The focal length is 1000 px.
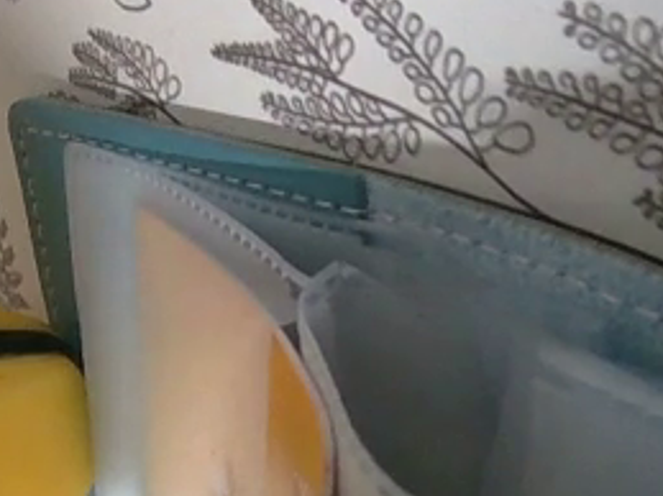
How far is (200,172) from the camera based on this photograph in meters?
0.104

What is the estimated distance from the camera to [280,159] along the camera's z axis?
9.5 centimetres

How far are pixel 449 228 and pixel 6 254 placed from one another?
3.32 inches

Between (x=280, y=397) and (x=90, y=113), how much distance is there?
0.144ft

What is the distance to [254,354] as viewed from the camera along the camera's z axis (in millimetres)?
96

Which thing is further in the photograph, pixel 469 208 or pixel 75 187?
pixel 75 187

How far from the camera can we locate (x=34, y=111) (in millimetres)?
124

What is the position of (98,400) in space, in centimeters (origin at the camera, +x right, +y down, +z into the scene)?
(-3.0, 2.0, 12.7)

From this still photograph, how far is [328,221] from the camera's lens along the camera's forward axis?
0.304 feet

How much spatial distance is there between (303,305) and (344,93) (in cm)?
1.9

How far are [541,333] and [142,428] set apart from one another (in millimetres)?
62

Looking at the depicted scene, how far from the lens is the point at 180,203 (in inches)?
4.18

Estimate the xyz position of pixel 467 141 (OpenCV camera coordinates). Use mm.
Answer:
(11, -8, 81)

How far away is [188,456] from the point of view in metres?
0.116

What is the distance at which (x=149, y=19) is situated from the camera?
0.105 meters

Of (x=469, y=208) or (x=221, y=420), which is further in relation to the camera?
(x=221, y=420)

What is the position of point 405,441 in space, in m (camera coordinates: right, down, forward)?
(0.006, 0.017, 0.087)

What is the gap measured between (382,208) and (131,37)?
1.49 inches

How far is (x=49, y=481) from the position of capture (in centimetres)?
11.7
